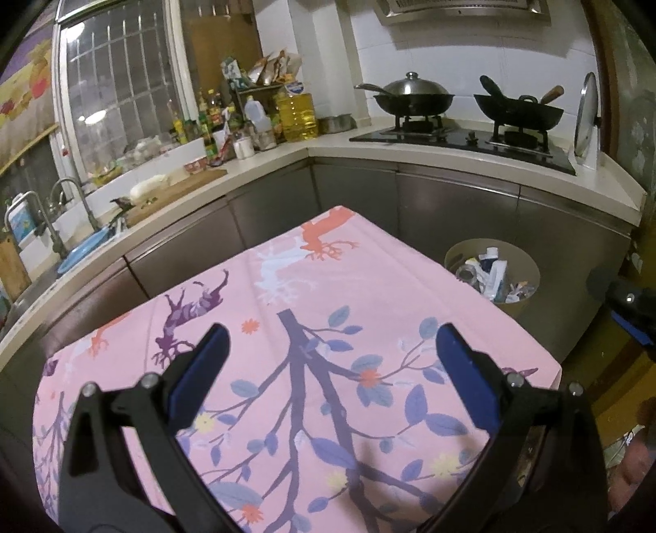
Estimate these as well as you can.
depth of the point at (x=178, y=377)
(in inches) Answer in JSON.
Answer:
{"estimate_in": 2.8}
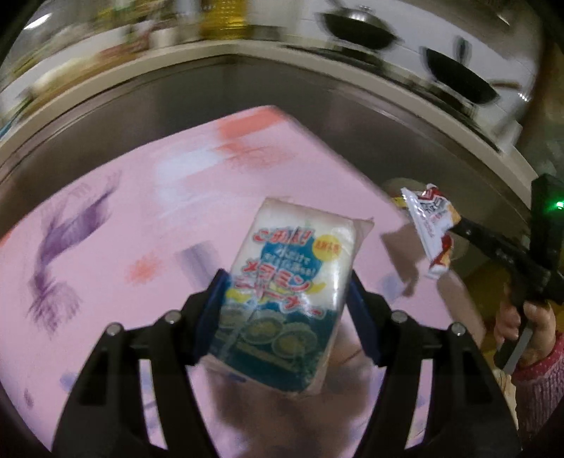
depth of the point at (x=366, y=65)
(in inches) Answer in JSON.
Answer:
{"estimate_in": 20.8}
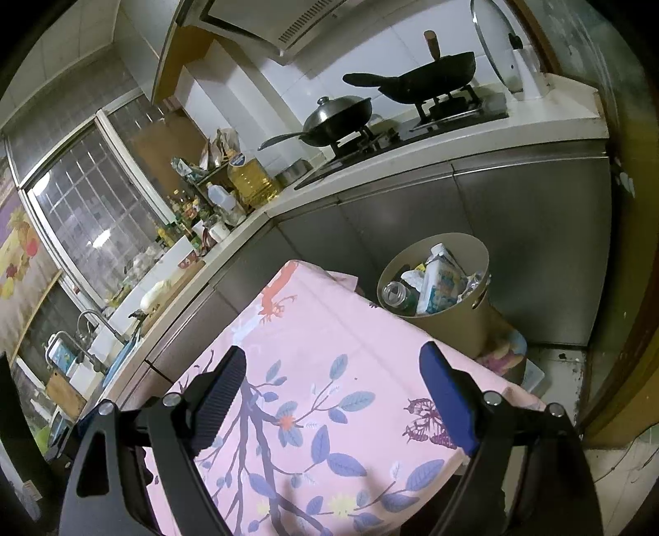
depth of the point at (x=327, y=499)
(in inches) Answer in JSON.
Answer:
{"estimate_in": 8.2}
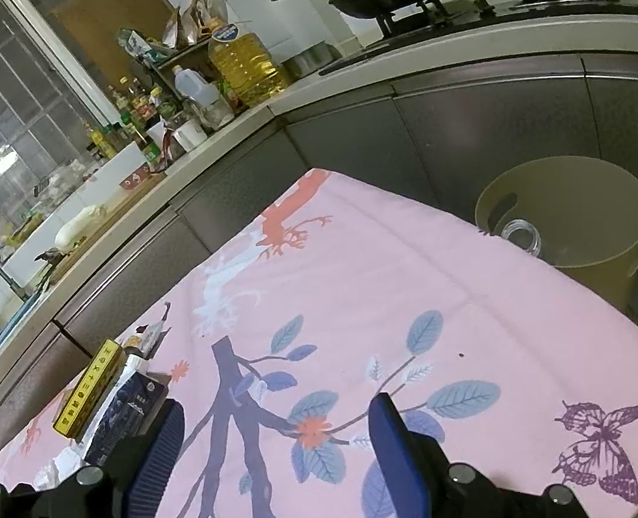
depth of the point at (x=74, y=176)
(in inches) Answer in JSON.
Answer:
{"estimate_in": 42.2}
